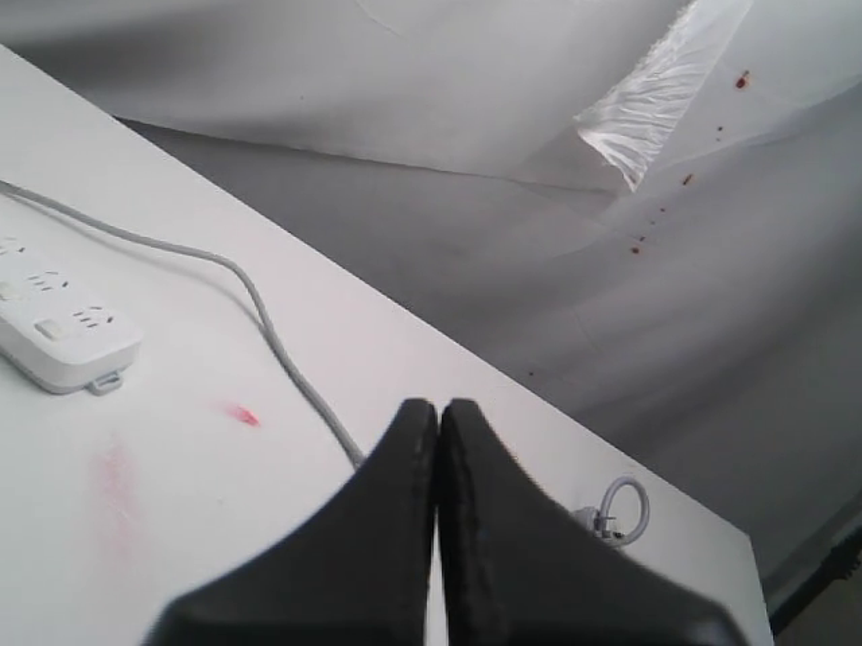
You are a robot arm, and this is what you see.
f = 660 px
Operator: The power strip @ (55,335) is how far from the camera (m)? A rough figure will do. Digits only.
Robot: 0.42
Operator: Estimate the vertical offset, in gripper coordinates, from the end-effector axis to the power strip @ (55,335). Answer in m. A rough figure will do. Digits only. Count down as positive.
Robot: 0.10
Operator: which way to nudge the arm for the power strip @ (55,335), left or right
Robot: left
